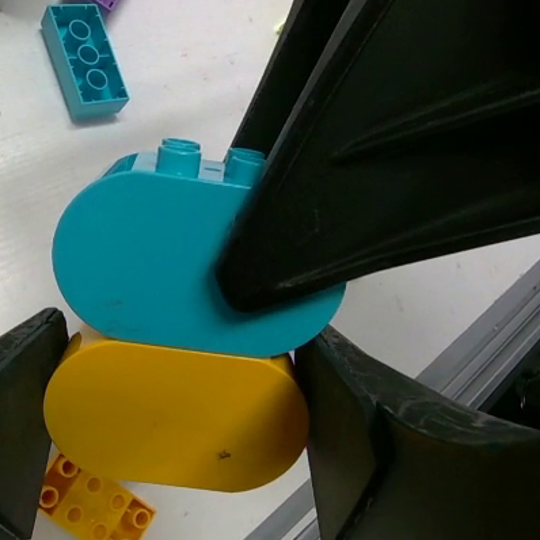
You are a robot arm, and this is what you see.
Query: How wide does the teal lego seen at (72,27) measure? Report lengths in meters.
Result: ~0.036 m.
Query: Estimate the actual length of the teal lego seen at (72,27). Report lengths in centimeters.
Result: ~6.8 cm.
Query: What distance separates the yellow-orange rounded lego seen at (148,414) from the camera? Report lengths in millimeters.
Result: ~123 mm.
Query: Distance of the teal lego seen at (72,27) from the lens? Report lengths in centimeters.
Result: ~31.9 cm.
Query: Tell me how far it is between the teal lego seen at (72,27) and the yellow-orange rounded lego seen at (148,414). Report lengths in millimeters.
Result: ~272 mm.
